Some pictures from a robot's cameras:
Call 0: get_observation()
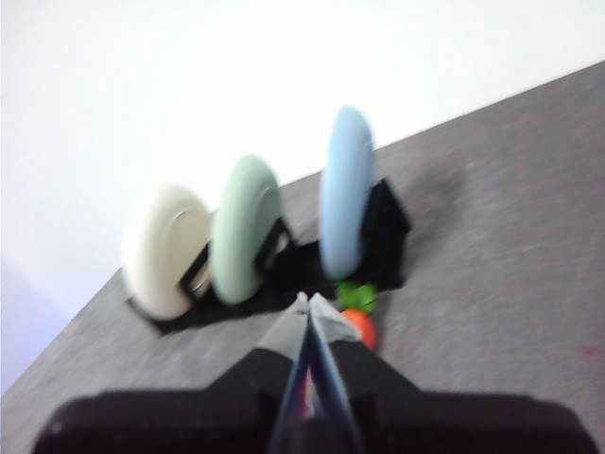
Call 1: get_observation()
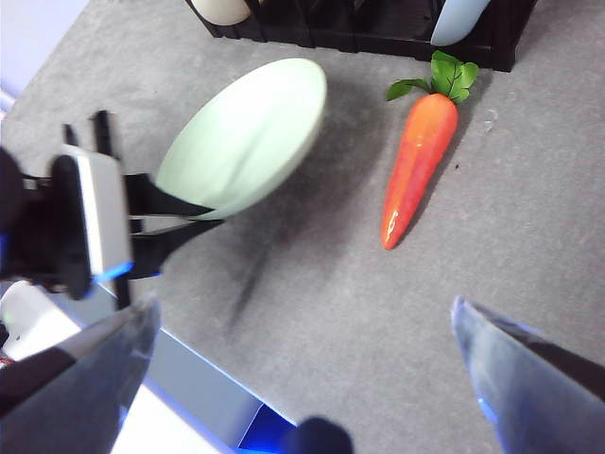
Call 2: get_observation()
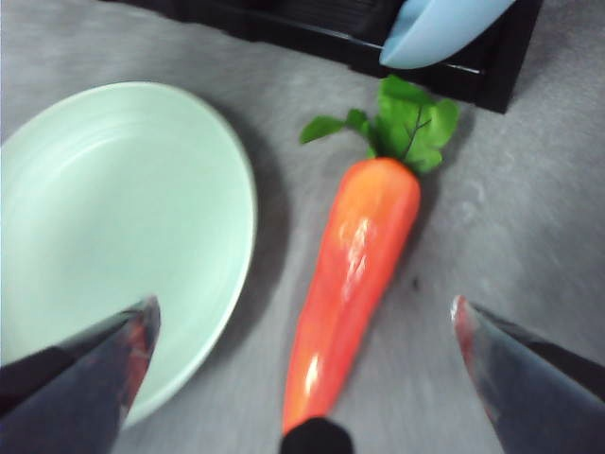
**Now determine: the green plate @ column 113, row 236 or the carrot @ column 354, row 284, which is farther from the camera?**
I'd go with the green plate.

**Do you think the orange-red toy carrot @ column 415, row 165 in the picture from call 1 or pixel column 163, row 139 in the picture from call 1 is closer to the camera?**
Looks like the orange-red toy carrot @ column 415, row 165 in the picture from call 1.

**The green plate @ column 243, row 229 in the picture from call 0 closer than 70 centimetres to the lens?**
yes

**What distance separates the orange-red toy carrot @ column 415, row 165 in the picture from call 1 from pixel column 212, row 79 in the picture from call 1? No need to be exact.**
I get 32 centimetres.

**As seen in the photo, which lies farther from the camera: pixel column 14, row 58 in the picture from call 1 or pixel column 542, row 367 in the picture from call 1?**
It would be pixel column 14, row 58 in the picture from call 1.

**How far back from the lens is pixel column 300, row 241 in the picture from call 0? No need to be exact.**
68 centimetres or so.

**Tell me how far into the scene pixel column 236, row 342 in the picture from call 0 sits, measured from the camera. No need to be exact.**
Maybe 54 centimetres.

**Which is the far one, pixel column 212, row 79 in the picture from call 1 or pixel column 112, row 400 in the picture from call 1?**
My answer is pixel column 212, row 79 in the picture from call 1.

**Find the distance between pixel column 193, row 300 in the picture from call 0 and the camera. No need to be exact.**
I'd estimate 61 centimetres.

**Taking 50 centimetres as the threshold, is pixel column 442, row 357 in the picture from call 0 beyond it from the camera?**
no

